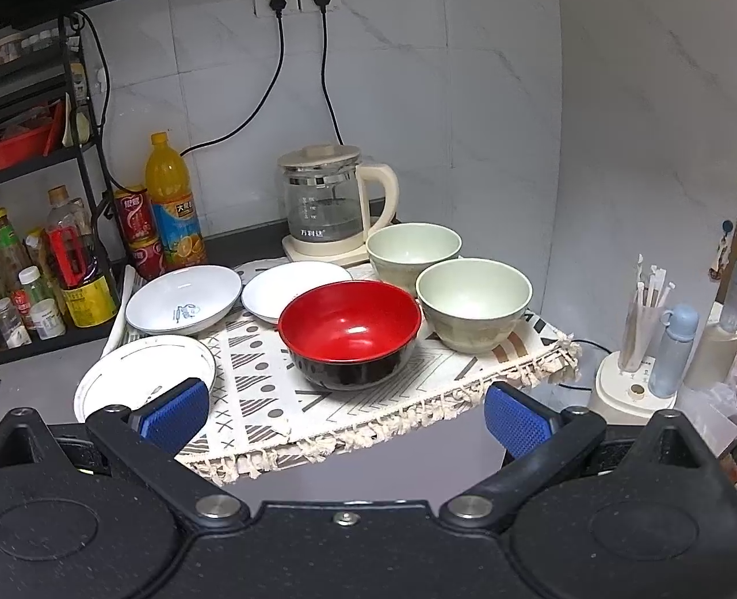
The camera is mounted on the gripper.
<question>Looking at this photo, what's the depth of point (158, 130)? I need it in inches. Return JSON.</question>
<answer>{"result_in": 26.9}</answer>
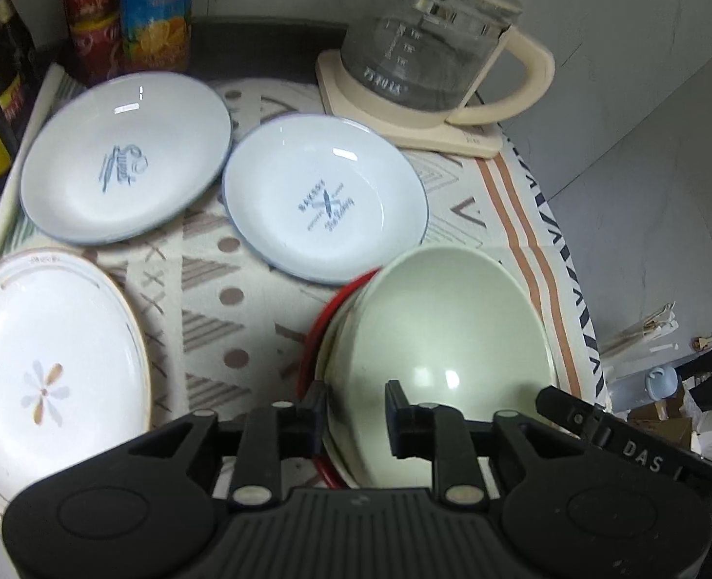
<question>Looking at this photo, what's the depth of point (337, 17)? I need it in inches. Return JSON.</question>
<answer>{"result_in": 14.6}</answer>
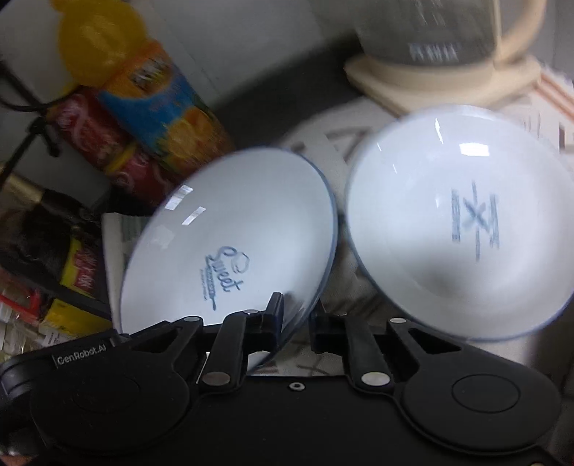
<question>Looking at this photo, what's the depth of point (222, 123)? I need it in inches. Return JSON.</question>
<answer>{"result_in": 11.7}</answer>
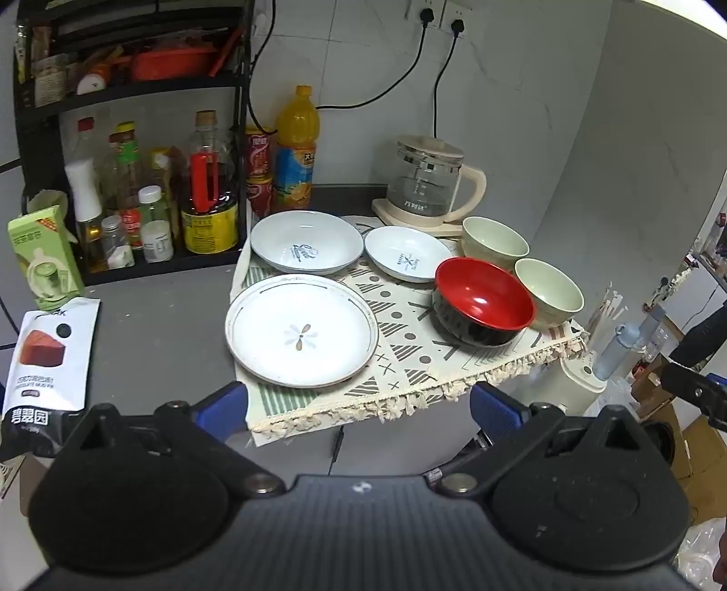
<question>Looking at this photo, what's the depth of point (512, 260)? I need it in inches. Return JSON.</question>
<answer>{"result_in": 23.4}</answer>
